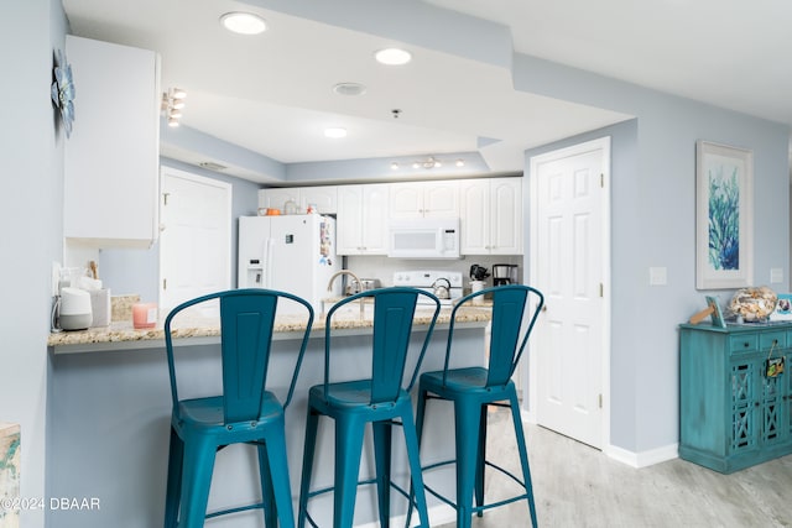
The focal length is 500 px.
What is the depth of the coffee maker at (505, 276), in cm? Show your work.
Endpoints: (491, 274), (518, 274)
Actual span ≈ 26.0 cm
Span in the image = 518 - 491 = 27 px
Distance = focal length × actual span / span in the image = 500 × 26.0 / 27 = 481.5 cm
